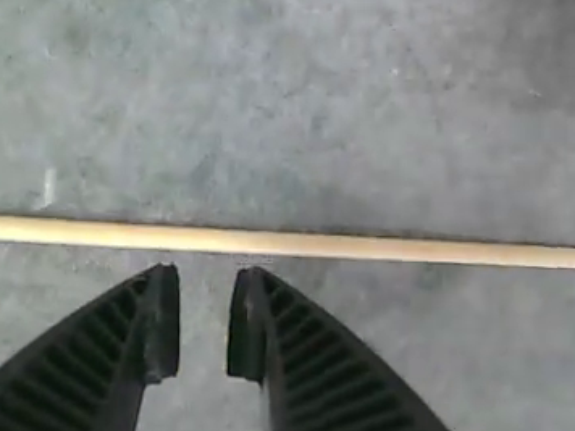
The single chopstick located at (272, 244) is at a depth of 18 centimetres.
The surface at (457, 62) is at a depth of 18 centimetres.
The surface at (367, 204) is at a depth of 19 centimetres.
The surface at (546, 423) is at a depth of 22 centimetres.
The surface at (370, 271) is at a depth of 19 centimetres.
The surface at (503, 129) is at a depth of 19 centimetres.
